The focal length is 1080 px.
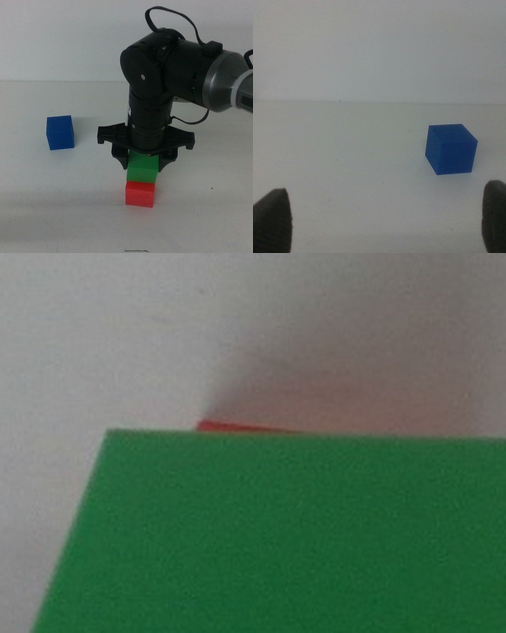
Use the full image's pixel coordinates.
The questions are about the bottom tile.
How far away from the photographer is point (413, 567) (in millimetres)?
113

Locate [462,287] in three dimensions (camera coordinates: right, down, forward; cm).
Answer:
(3.6, -2.7, 19.0)

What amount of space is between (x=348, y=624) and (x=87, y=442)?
0.108 m

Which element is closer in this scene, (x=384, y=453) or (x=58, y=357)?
(x=384, y=453)

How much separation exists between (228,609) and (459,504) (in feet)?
0.126

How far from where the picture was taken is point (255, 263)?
7.53 inches

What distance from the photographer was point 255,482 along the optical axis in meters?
0.134

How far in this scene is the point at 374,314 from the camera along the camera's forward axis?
0.192 meters

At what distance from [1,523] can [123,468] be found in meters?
0.075

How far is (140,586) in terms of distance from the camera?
107mm

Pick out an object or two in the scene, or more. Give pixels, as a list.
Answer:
- red cube [221,427]

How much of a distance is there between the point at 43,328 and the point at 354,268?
0.185ft

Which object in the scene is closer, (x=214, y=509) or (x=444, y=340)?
(x=214, y=509)

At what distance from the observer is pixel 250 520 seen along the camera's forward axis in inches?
4.81

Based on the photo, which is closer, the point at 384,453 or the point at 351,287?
the point at 384,453

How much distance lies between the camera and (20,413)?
20.0cm

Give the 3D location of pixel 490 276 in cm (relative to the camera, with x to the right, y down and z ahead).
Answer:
(4.1, -2.9, 19.0)

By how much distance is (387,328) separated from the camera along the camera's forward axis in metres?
0.192
